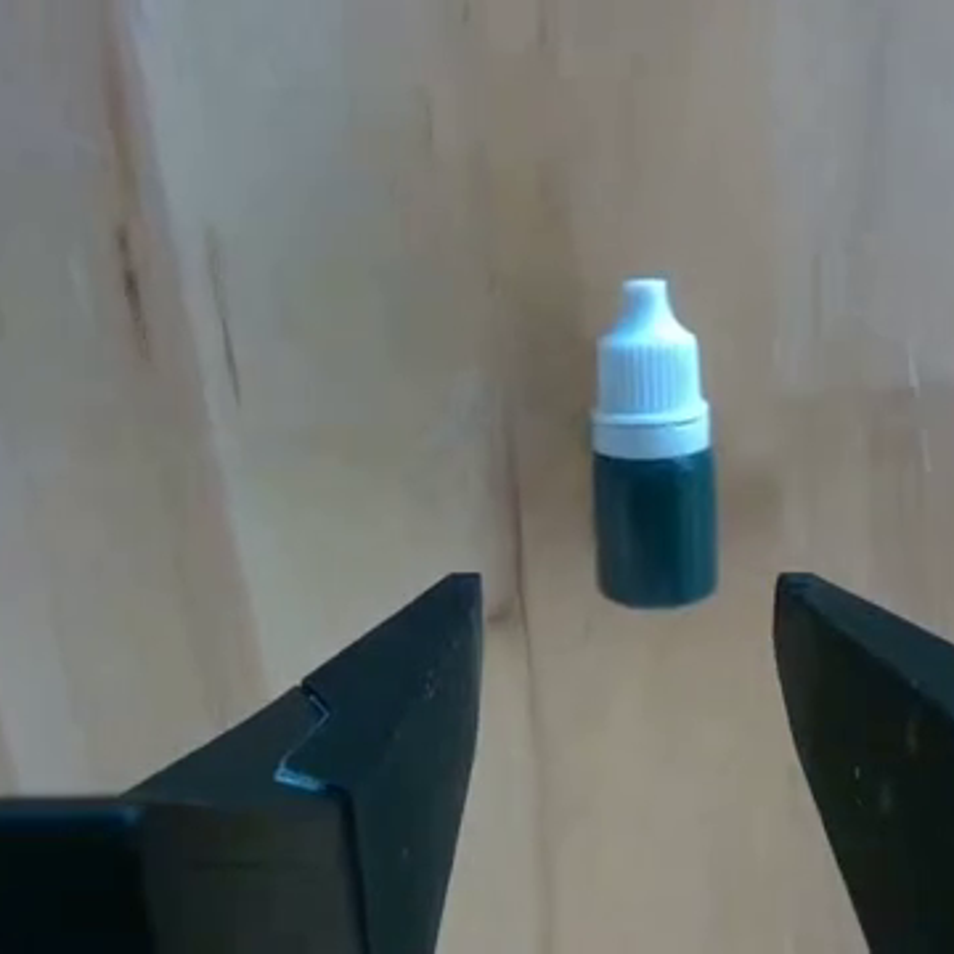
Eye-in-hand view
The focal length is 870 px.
The overall length of the blue-capped bottle works out to 0.049 m.
The estimated width of the blue-capped bottle is 0.017 m.
